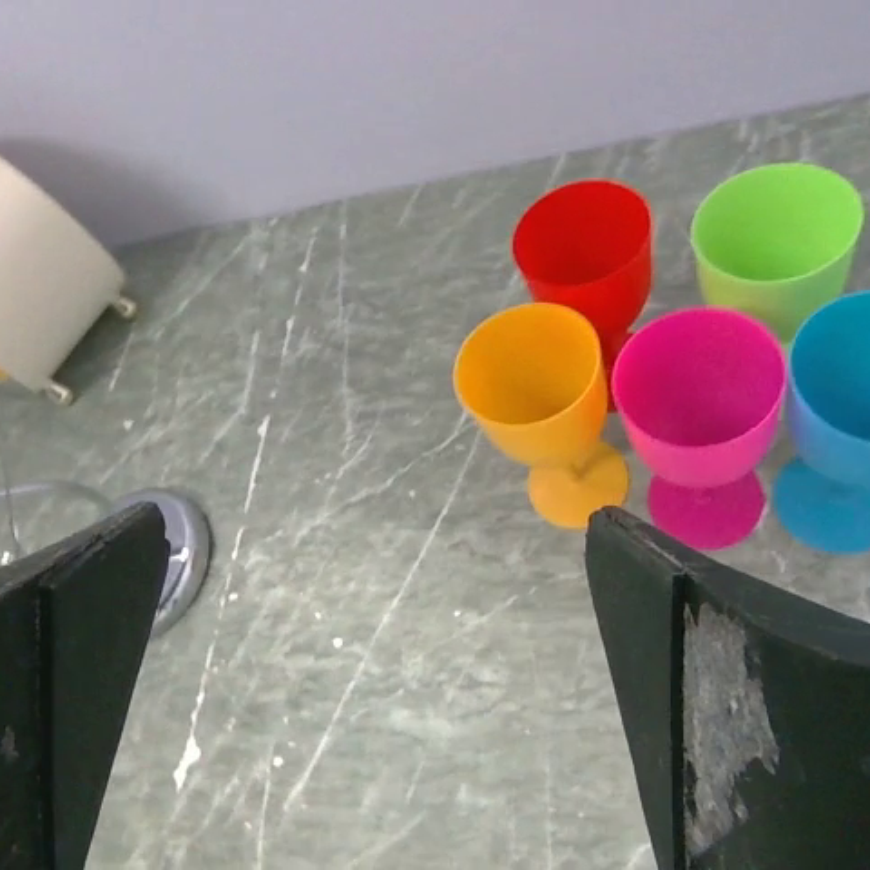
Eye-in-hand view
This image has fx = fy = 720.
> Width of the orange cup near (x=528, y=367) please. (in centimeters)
7.2 centimeters.
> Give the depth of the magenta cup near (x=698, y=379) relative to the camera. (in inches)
16.1 inches.
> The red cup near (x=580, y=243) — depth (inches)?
18.8 inches.
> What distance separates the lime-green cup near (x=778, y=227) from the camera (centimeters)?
42.5 centimeters.
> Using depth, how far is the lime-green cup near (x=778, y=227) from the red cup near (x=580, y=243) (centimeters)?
11.9 centimeters.
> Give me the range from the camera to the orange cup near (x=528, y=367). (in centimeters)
45.3 centimeters.
